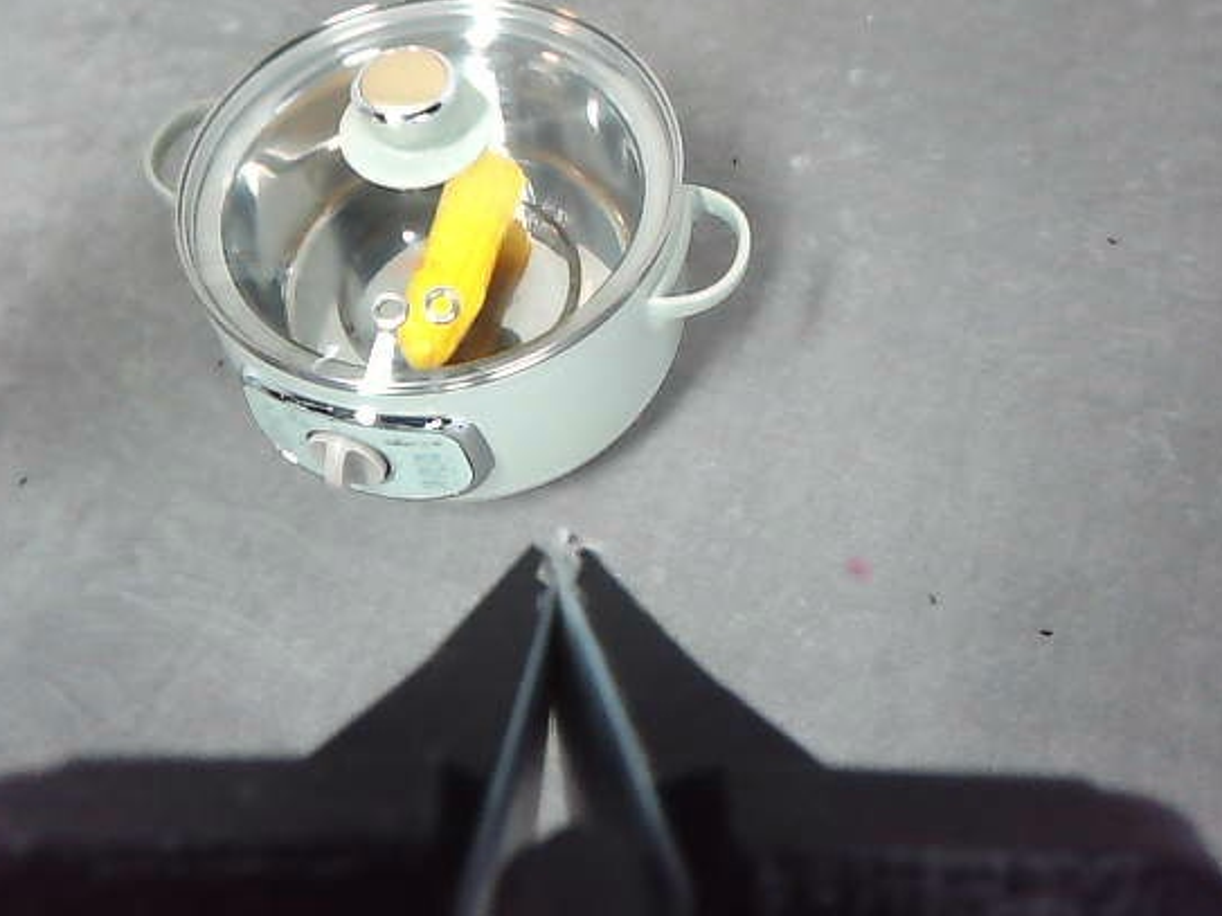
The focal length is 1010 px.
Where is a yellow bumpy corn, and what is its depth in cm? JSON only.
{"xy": [475, 201], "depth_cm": 52.5}
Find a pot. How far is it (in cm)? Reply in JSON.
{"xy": [316, 172], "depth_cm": 54.6}
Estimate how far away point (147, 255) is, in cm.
63.8
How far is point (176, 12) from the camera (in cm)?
74.7
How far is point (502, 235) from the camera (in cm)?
53.8
